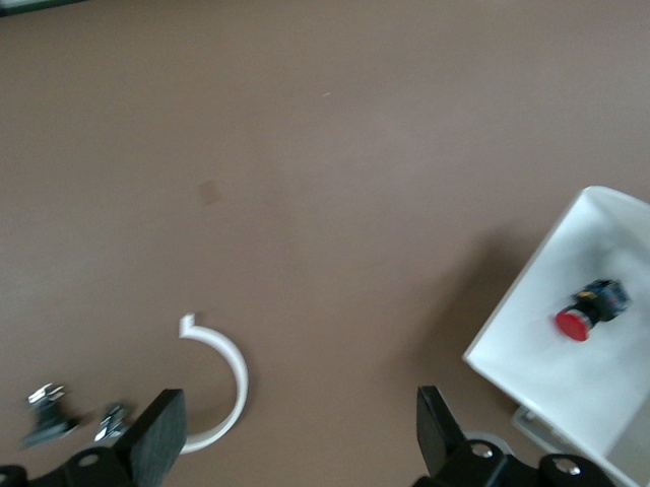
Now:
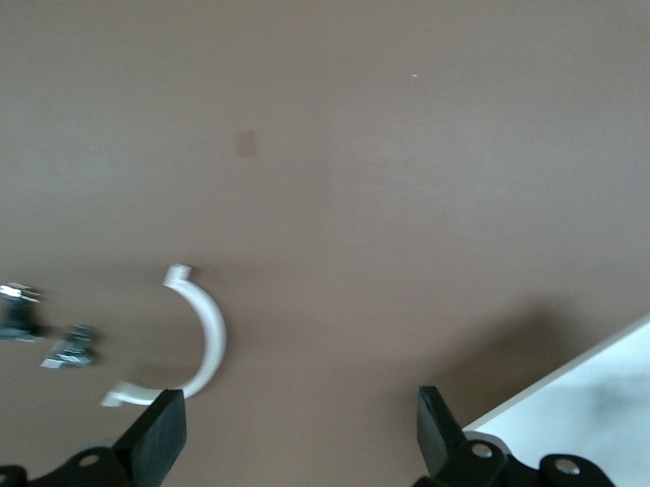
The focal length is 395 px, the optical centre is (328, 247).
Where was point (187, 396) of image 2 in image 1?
[230, 427]
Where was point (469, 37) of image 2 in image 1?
[358, 51]
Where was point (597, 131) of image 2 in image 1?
[479, 93]
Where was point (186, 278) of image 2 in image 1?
[194, 324]
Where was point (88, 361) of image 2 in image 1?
hidden
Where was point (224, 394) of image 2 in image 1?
[262, 413]
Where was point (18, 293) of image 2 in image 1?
[42, 394]
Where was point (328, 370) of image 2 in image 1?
[343, 357]
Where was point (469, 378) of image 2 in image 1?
[458, 320]
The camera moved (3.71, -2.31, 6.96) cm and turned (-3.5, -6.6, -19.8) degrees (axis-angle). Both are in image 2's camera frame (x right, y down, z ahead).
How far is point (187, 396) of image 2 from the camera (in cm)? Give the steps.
Same point in image 1: (230, 427)
Lens distortion: small
With the camera's turn undone = (230, 427) rotated by (3.5, 6.6, 19.8) degrees = (230, 361)
Disparity in x = 230 - 187 = 43 px
Pixels from centre = 230 - 328 = -98 px
Depth = (focal length * move right - pixels from centre * move ahead) / disparity = (395 * 3.71 - (-98) * 6.96) / 43 = (1465.45 - (-682.08)) / 43 = 2147.53 / 43 = 49.9 cm
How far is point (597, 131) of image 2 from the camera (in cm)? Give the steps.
Same point in image 1: (479, 93)
Lens distortion: small
With the camera's turn undone = (479, 93) rotated by (3.5, 6.6, 19.8) degrees = (590, 129)
Disparity in x = 590 - 597 = -7 px, too small to triangulate
Estimated depth ~ 47.3 cm
